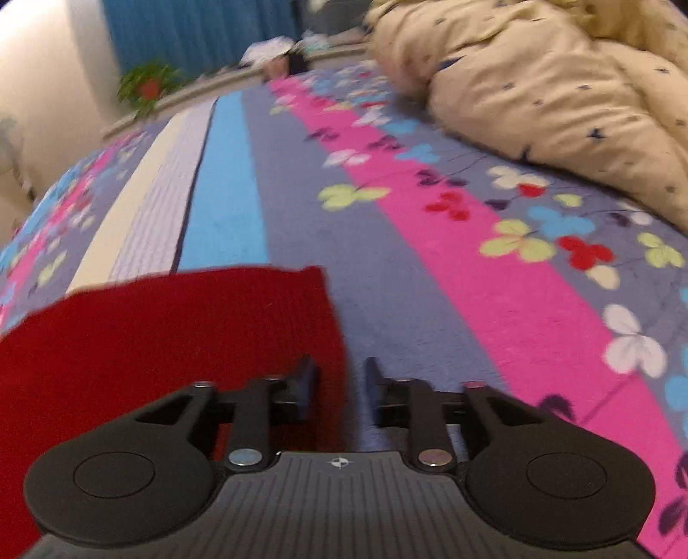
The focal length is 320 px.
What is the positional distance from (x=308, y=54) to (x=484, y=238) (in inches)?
69.49

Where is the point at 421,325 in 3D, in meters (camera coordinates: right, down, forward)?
(0.056, 0.025, 0.218)

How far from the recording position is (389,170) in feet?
1.310

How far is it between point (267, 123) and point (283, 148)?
21.4 cm

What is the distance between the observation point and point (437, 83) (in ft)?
1.371

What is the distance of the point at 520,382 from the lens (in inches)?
6.82

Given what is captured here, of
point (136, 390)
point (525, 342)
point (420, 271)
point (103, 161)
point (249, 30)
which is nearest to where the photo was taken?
point (136, 390)

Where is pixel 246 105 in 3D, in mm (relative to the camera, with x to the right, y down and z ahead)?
(-291, -564, 856)

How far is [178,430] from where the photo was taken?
62 mm

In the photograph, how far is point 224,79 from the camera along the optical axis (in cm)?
142.1

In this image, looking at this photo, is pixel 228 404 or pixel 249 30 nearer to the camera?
pixel 228 404

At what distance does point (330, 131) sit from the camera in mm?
546

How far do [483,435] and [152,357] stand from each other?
19.9 centimetres

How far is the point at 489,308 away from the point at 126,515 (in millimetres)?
236

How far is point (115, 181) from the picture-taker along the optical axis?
2.027 ft

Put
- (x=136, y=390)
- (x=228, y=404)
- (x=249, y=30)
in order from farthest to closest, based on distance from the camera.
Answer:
(x=249, y=30)
(x=136, y=390)
(x=228, y=404)

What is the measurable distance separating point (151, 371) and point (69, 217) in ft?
2.163

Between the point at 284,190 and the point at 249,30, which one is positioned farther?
the point at 249,30

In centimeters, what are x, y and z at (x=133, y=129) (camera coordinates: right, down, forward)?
(-116.8, -89.5, 138.2)

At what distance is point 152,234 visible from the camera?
1.224 ft

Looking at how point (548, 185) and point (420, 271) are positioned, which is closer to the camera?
point (420, 271)

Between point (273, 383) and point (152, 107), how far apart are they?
1925 millimetres

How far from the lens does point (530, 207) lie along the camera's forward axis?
0.999 feet
